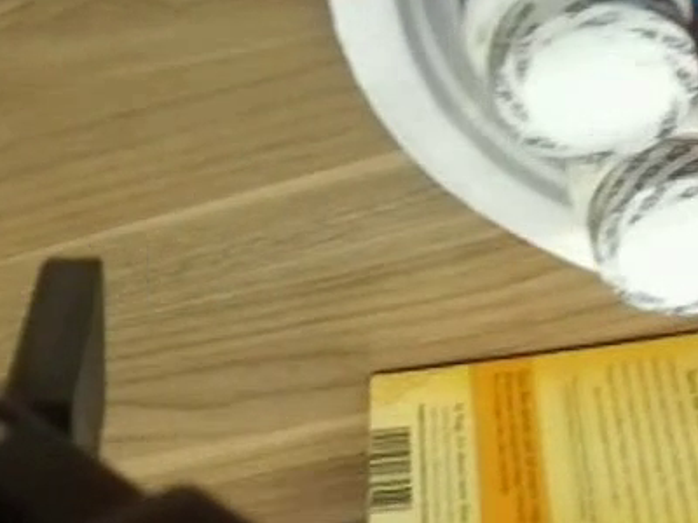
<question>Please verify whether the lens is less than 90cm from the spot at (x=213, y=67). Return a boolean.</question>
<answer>true</answer>
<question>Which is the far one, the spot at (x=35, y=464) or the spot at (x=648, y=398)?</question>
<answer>the spot at (x=648, y=398)</answer>
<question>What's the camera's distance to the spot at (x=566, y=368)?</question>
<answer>42.2cm</answer>
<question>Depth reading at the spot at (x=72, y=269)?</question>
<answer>15.0cm</answer>
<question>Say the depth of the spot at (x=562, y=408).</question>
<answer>41.1cm</answer>
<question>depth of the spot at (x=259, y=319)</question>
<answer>42.8cm</answer>
